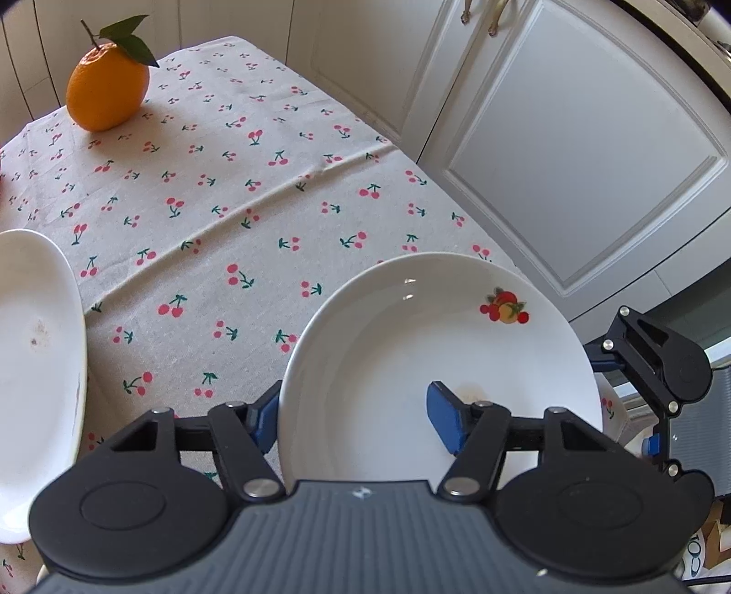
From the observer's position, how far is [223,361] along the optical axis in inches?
6.42

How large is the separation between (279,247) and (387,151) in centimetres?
13.0

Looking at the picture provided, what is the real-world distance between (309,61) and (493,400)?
113.9 centimetres

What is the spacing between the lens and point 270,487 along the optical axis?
60 millimetres

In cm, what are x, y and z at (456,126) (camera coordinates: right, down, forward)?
(22.0, -42.3, 69.6)

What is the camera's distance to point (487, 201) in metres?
0.767

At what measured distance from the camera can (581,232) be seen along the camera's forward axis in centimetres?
61.4

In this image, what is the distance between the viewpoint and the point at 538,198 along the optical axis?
651mm

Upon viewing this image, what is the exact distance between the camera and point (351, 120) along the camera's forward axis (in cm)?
26.8

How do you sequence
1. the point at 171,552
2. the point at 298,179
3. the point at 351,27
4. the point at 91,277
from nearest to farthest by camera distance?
the point at 171,552 → the point at 91,277 → the point at 298,179 → the point at 351,27

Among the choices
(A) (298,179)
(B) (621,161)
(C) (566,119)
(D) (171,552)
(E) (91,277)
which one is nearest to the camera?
(D) (171,552)

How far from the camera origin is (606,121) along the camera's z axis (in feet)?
1.394

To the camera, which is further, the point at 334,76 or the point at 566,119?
the point at 334,76

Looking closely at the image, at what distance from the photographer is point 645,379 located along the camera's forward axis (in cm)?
14.9

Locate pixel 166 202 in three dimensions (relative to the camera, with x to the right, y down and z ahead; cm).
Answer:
(-13.1, -7.1, 19.4)

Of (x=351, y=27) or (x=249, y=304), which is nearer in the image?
(x=249, y=304)

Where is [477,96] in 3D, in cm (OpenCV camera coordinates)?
(24.9, -45.5, 60.2)

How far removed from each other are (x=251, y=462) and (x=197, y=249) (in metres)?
0.154

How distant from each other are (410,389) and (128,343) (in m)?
0.153

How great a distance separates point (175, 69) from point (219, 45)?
0.254ft

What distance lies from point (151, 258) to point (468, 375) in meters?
0.196

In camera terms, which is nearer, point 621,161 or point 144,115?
point 144,115

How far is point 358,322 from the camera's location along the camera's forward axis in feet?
0.519
